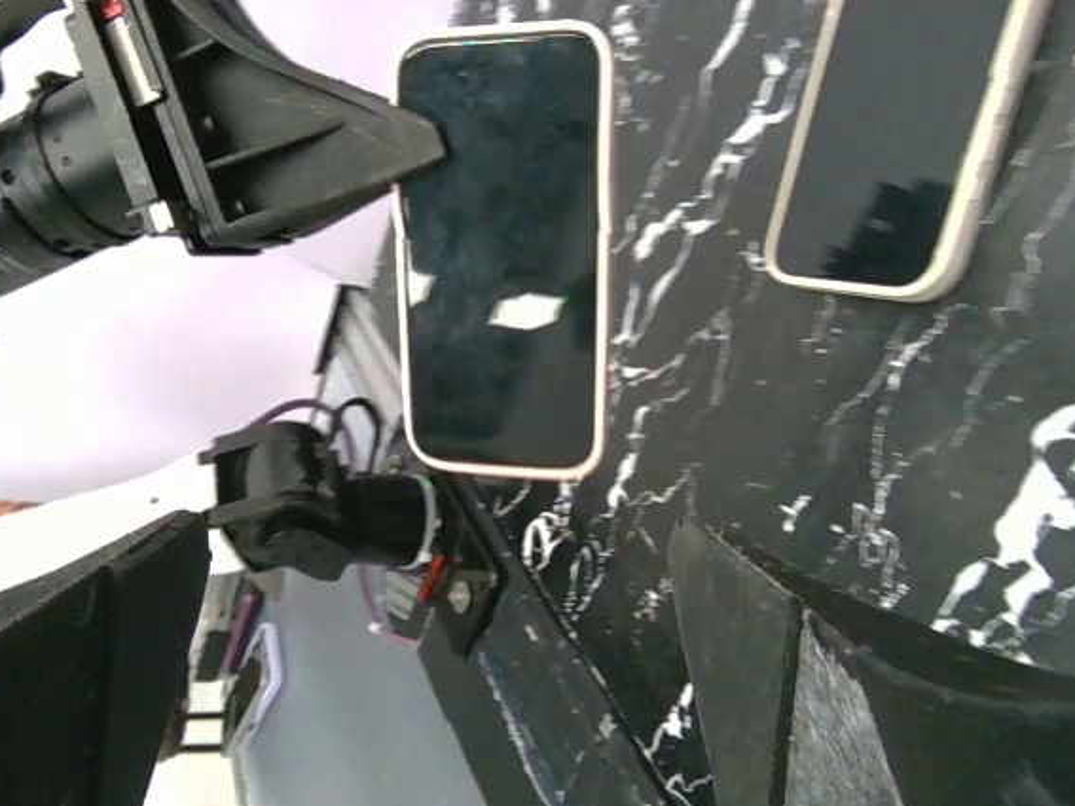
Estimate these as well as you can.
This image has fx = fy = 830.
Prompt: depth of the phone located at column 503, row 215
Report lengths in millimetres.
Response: 271

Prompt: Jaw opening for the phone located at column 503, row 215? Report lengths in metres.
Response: 0.073

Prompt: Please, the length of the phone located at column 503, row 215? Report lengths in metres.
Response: 0.149

